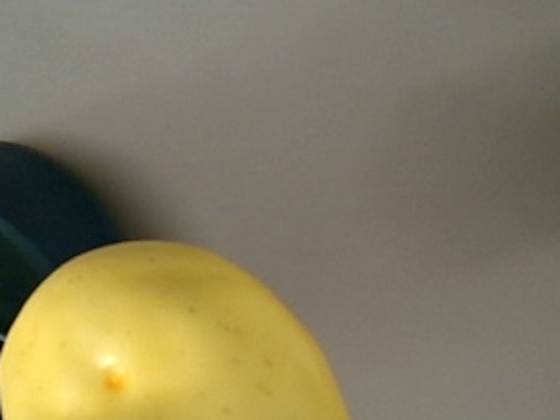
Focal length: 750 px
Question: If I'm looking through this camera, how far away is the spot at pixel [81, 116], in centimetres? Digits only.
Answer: 43

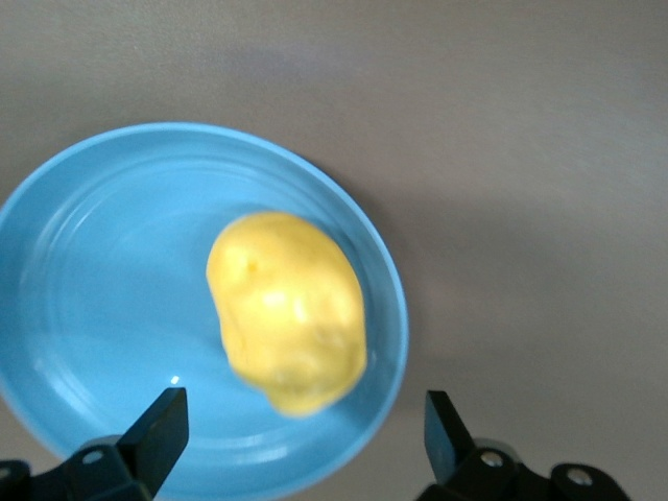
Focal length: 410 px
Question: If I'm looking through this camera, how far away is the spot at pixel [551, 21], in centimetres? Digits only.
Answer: 17

